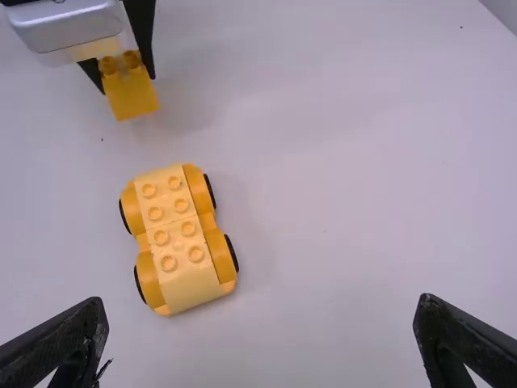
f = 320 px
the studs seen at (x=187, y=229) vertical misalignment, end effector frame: 1 inch down
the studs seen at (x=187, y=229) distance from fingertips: 4 inches
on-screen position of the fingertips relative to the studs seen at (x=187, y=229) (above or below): below
